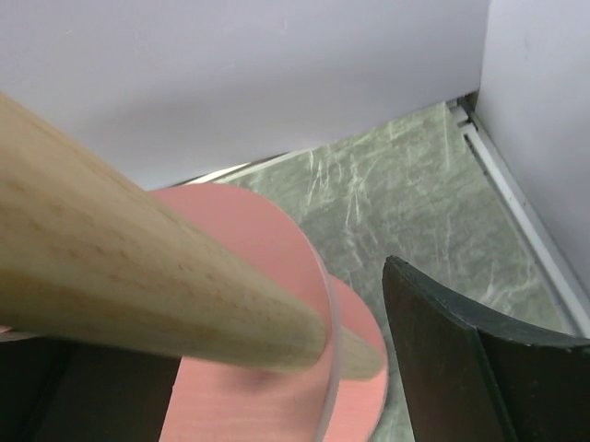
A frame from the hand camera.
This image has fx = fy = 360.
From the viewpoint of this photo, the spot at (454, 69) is 37.8 cm away.
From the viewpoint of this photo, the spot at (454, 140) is 38.6 cm away.
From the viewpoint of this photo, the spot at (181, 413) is 15.4 cm away.
